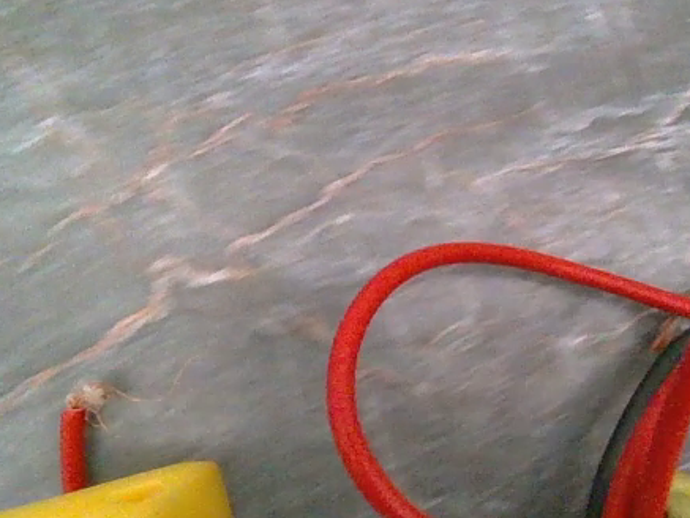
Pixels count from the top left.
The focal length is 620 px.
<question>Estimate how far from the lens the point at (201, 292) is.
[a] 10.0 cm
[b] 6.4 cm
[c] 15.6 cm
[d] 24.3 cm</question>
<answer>[a] 10.0 cm</answer>
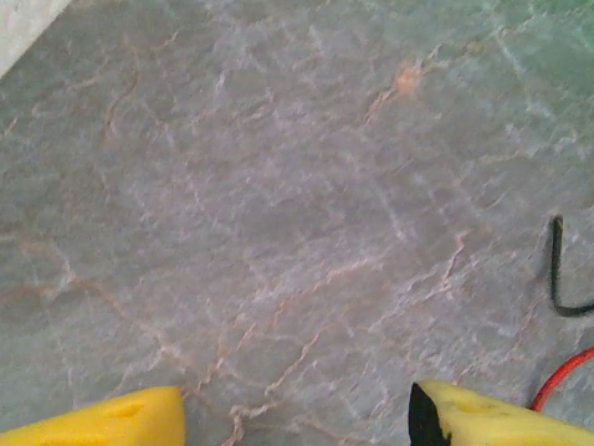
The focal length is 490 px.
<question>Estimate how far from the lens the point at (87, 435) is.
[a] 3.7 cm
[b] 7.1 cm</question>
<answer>[b] 7.1 cm</answer>
